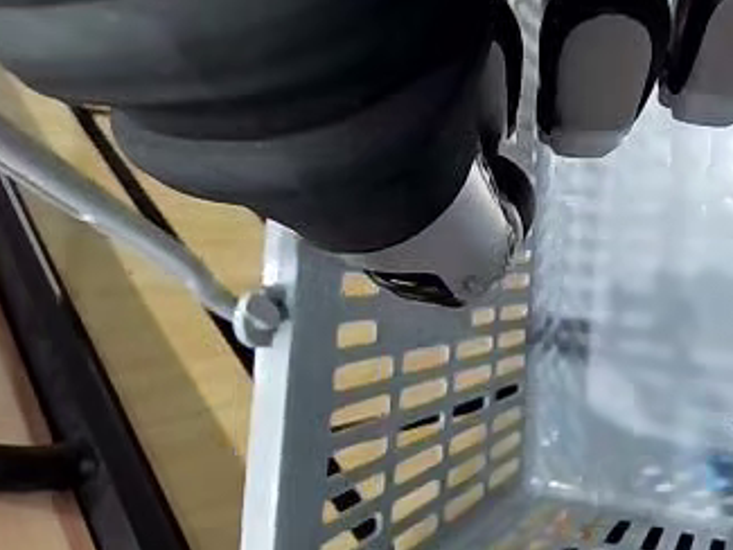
Question: does the point at (634,215) exceed 130 millimetres in distance from the camera
Answer: yep

Question: Can you see whether the point at (528,463) or the point at (55,305) is farther from the camera?
Answer: the point at (55,305)

Question: What's the camera's distance to the point at (431,503) in millimeters? Roughly is fine.
Answer: about 271 millimetres

